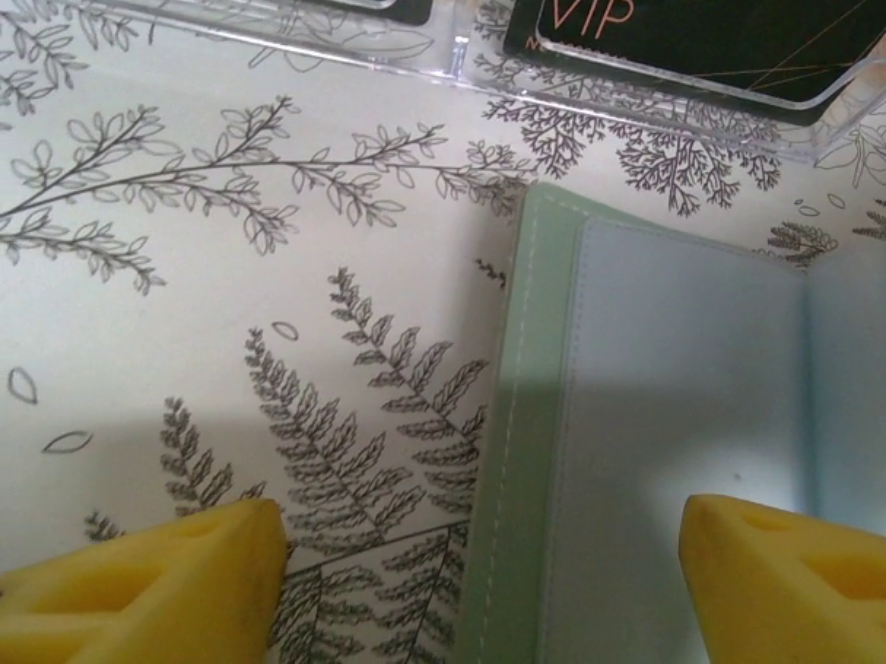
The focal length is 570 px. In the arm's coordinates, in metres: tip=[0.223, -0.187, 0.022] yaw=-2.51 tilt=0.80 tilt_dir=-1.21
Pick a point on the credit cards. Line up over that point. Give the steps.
Credit cards: pixel (701, 24)
Spot straight below the gripper: (474, 521)
Gap right in the picture ≈ 0.049 m
Gap up in the picture ≈ 0.104 m
Picture right, in the arm's axes = (cos(yaw), sin(yaw)) = (cos(-2.51), sin(-2.51)) = (-0.807, -0.590)
Picture up, in the arm's axes = (-sin(yaw), cos(yaw)) = (0.590, -0.807)
Move = gap right · picture right + gap up · picture up = 0.049 · (-0.807, -0.590) + 0.104 · (0.590, -0.807) = (0.022, -0.113) m
New position = tip + move = (0.223, -0.187) + (0.022, -0.113) = (0.245, -0.300) m
Length of the move = √(0.022² + (-0.113)²) = 0.115 m
Lined up already (within 0.02 m)? 0.115 ≥ 0.02, so no
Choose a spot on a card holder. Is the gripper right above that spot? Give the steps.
Card holder: pixel (657, 447)
Spot straight below the gripper: (474, 521)
Gap right in the picture ≈ 0.035 m
Gap up in the picture ≈ 0.013 m
Picture right, in the arm's axes = (cos(yaw), sin(yaw)) = (cos(-2.51), sin(-2.51)) = (-0.807, -0.590)
Picture up, in the arm's axes = (-sin(yaw), cos(yaw)) = (0.590, -0.807)
Move = gap right · picture right + gap up · picture up = 0.035 · (-0.807, -0.590) + 0.013 · (0.590, -0.807) = (-0.021, -0.031) m
New position = tip + move = (0.223, -0.187) + (-0.021, -0.031) = (0.202, -0.218) m
Length of the move = √((-0.021)² + (-0.031)²) = 0.037 m
Lined up (within 0.02 m)? 0.037 ≥ 0.02, so no
